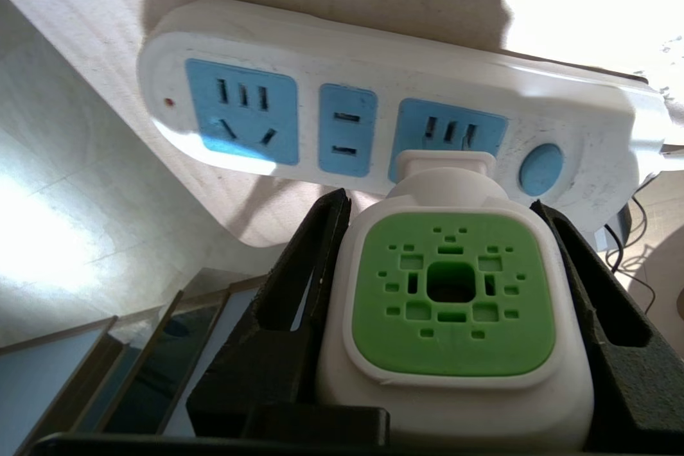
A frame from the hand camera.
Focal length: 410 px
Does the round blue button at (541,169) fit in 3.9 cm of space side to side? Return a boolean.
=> True
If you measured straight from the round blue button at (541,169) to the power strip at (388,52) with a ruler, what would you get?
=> 6.8 cm
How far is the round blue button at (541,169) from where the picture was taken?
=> 15.1 cm
